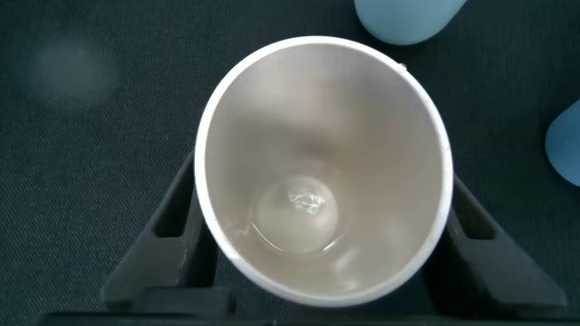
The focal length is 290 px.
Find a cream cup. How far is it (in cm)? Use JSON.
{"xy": [362, 109], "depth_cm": 10.3}
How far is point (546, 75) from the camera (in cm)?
19.8
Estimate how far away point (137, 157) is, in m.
0.195
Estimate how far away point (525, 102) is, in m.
0.194
